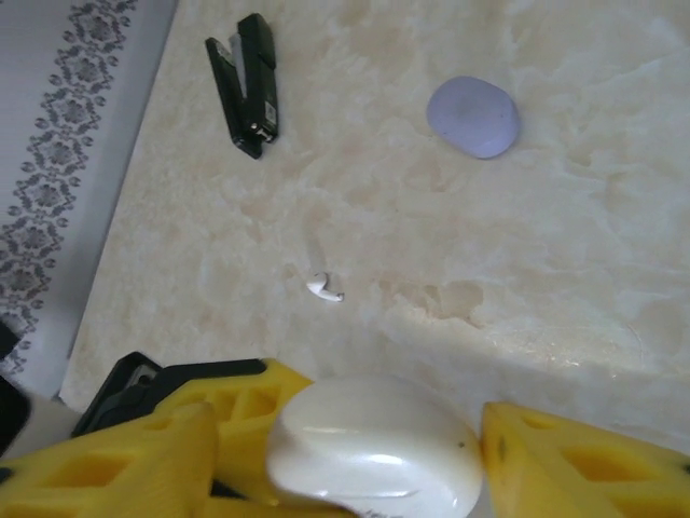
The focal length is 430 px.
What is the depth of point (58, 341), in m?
0.611
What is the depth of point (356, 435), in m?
0.084
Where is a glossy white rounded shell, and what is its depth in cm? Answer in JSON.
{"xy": [372, 447], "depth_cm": 8.3}
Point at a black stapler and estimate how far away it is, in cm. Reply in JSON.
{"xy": [246, 82], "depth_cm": 40.4}
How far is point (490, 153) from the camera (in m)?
0.261
